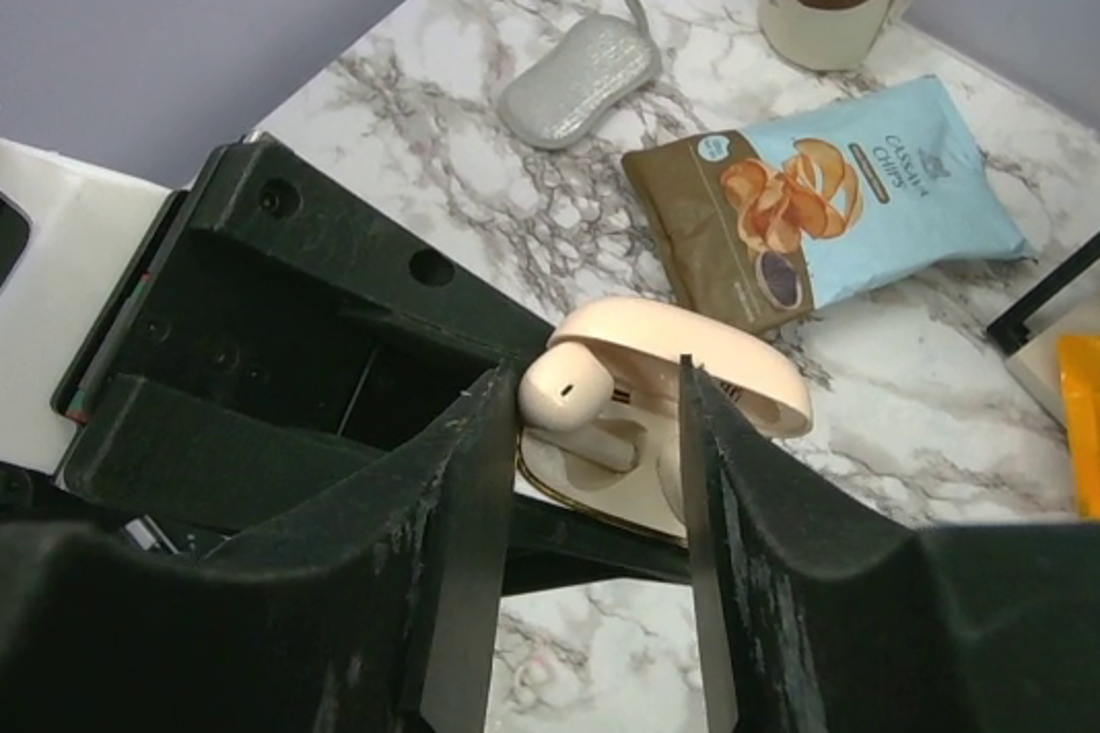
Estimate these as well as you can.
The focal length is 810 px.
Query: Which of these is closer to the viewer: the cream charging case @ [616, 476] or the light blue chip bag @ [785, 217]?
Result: It's the cream charging case.
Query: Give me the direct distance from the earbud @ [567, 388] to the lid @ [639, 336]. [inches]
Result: The distance is about 0.6 in.
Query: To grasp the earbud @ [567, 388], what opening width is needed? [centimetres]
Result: 1.7 cm, roughly.
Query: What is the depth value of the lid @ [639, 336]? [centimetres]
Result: It's roughly 14.8 cm from the lens.
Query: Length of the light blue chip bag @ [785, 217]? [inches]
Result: That's around 11.0 in.
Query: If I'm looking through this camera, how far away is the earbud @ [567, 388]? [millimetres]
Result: 144 mm from the camera.
